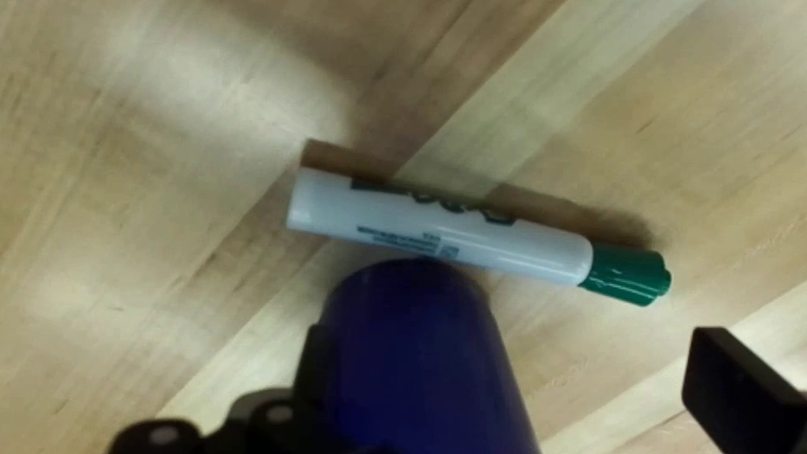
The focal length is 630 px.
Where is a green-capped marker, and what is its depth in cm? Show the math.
Position in the image: (629, 276)
Opposite edges: (593, 262), (670, 285)
Size in pixels = √((670 - 593)² + (285 - 262)²) = 80 px
Real size ≈ 2.6 cm
Depth = focal length × real size / size in pixels = 630 × 2.6 / 80 = 20.5 cm
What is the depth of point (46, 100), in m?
0.18
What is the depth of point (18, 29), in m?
0.17
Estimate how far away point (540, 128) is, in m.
0.18
